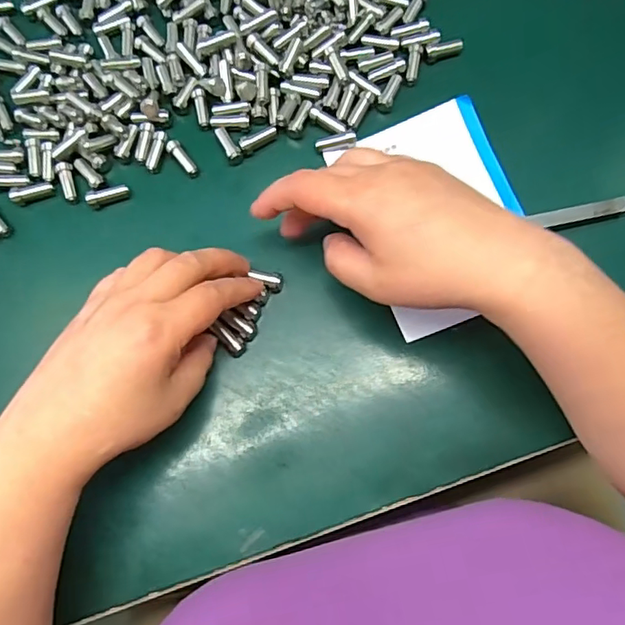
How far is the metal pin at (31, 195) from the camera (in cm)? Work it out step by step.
Endpoints: (9, 199), (55, 188)
Real size ≈ 3.1 cm
Apparent size = √((55 - 9)² + (199 - 188)²) = 47 px
Focal length ≈ 530 px
Distance = focal length × real size / apparent size = 530 × 3.1 / 47 = 35.0 cm
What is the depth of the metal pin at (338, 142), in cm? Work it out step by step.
Endpoints: (315, 145), (356, 138)
Real size ≈ 2.8 cm
Apparent size = √((356 - 315)² + (145 - 138)²) = 42 px
Distance = focal length × real size / apparent size = 530 × 2.8 / 42 = 35.3 cm
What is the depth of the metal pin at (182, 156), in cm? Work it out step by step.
Endpoints: (167, 141), (197, 174)
Real size ≈ 3.0 cm
Apparent size = √((197 - 167)² + (174 - 141)²) = 45 px
Distance = focal length × real size / apparent size = 530 × 3.0 / 45 = 35.3 cm
